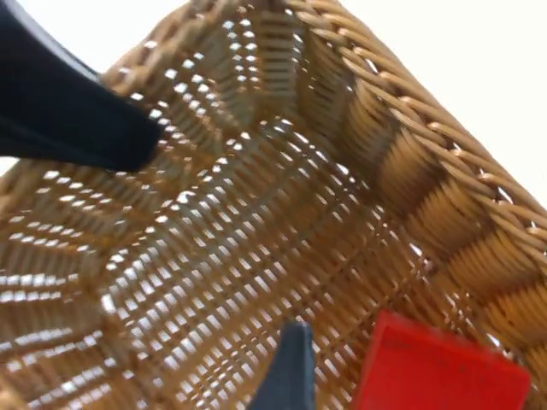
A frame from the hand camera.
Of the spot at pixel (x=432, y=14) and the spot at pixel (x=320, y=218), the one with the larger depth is the spot at pixel (x=432, y=14).
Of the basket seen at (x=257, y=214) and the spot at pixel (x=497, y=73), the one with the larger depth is the spot at pixel (x=497, y=73).
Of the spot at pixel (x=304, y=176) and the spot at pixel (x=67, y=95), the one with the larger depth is the spot at pixel (x=304, y=176).
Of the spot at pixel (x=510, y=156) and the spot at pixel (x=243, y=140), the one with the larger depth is the spot at pixel (x=510, y=156).
